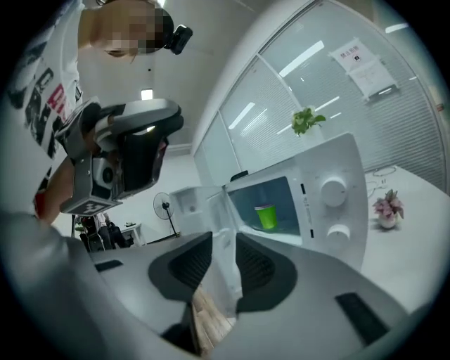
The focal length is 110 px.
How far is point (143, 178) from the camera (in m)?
0.115
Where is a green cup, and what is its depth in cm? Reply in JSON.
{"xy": [266, 216], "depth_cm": 33.2}
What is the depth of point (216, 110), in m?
1.776
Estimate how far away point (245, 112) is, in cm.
128.2
